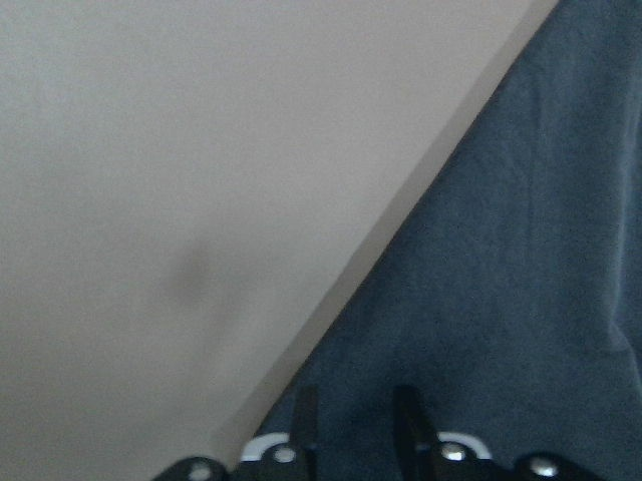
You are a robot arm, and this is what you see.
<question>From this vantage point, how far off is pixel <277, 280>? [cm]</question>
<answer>about 19.7 cm</answer>
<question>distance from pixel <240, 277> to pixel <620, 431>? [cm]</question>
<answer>about 18.2 cm</answer>
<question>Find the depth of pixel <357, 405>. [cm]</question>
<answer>about 19.0 cm</answer>
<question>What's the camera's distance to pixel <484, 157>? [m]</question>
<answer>about 0.223 m</answer>
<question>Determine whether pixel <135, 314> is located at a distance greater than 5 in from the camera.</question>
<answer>yes</answer>
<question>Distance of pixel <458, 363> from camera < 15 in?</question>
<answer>yes</answer>
